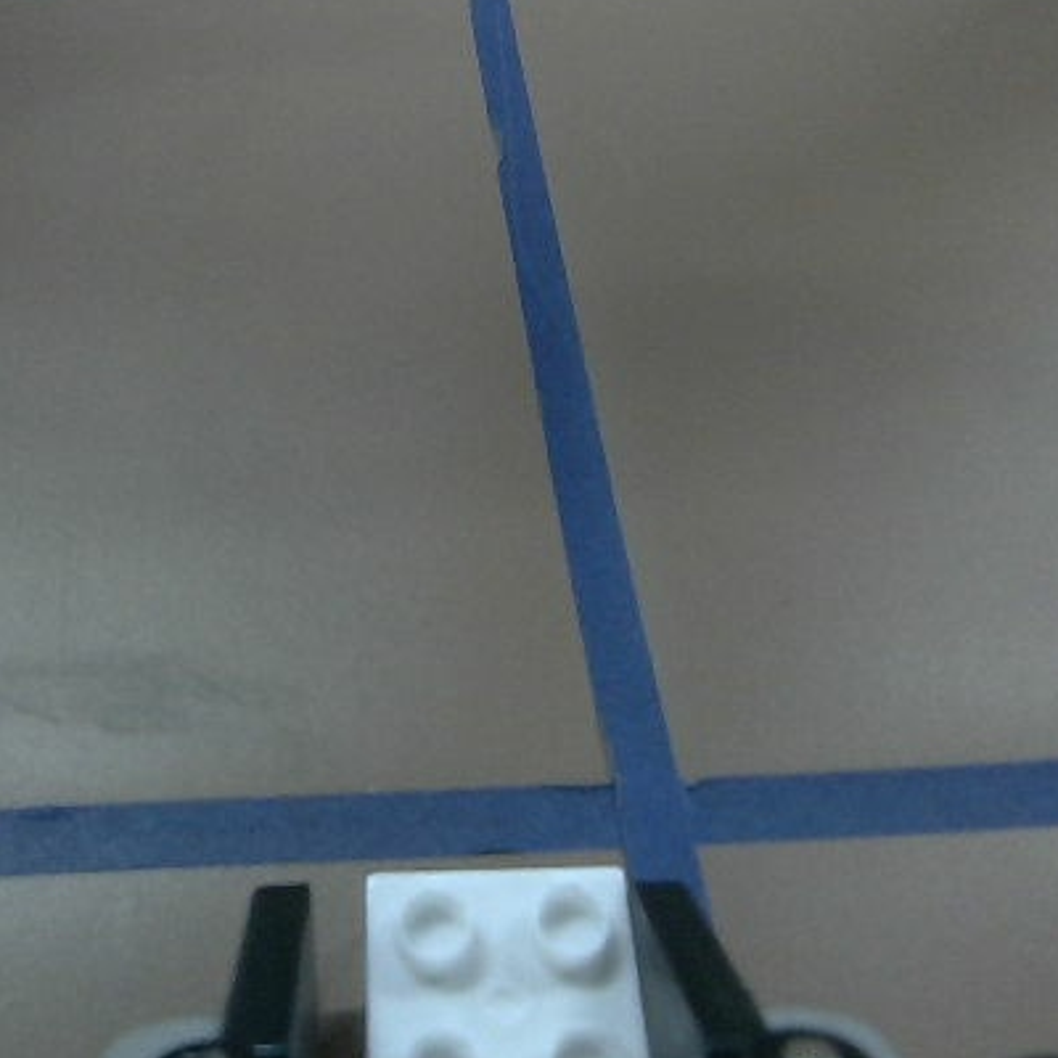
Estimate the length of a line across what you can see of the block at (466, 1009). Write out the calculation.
Physical span ≈ 3.1 cm
Edges: (368, 1009), (641, 1009)
Span in pixels = 641 - 368 = 273 px
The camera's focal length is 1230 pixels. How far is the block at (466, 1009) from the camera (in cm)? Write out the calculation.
Distance from the camera = focal length × physical span / span in pixels = 1230 × 3.1 / 273 = 14.0 cm
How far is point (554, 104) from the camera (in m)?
0.283
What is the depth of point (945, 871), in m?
0.173
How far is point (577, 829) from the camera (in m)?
0.177
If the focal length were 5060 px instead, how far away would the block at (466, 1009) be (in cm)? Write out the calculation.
Distance from the camera = focal length × physical span / span in pixels = 5060 × 3.1 / 273 = 57.5 cm
